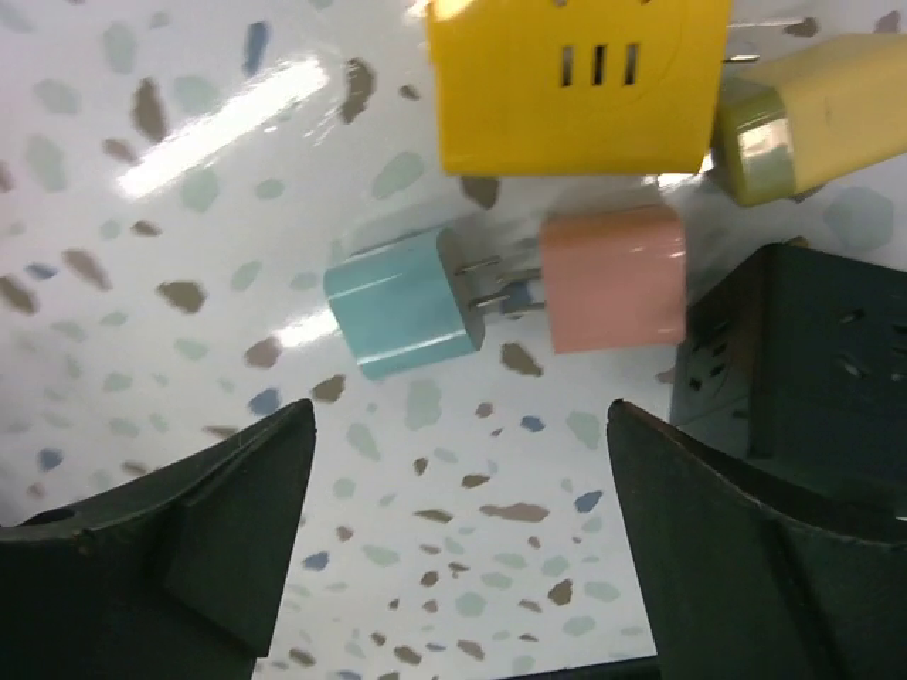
Operator: If the image were rotated 180 degrees, which side of the light-blue plug at x=401, y=302 would the yellow cube at x=578, y=78 be on, right or left?
Robot: Left
Operator: Picture this frame reflected across its vertical center line. On which side of the pink plug at x=612, y=276, left or right, does the light-blue plug at x=401, y=302 land?
Robot: Right
Operator: If pixel rows were numbered from the bottom of the photo upward, which of the yellow cube at x=578, y=78 or the light-blue plug at x=401, y=302 would sit on a higher-numbered row?
Robot: The yellow cube
